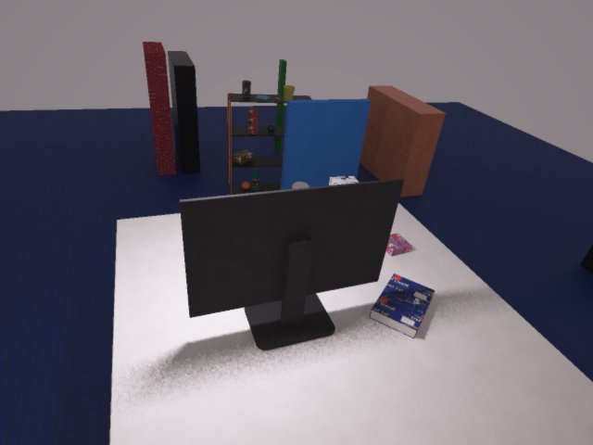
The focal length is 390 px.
distance from camera to the book seen at column 402, row 305 = 44.2 inches
camera range to pixel column 527, row 385 = 38.3 inches
deeper object, the monitor seen at column 285, row 253 vs the box seen at column 397, row 245 = the box
